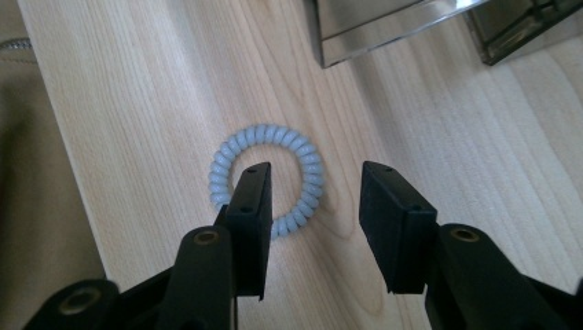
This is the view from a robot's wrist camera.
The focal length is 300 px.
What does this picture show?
A two-fingered black gripper is held over a pale wood-grain surface with a light blue-grey coiled ring on it and shiny, angular objects near the top right.

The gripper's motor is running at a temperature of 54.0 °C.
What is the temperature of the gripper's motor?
The gripper's motor is at 54.0 °C.

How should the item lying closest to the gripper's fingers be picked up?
Gently, pinching one side of it.

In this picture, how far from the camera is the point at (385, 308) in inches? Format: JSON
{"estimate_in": 5.3}

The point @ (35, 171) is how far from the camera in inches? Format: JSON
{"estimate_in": 7.2}

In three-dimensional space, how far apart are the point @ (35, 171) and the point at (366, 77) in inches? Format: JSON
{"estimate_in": 8.0}

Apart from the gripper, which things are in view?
A blue-grey coiled ring, a wood-grain surface, and shiny, angular objects at the top right are in view.

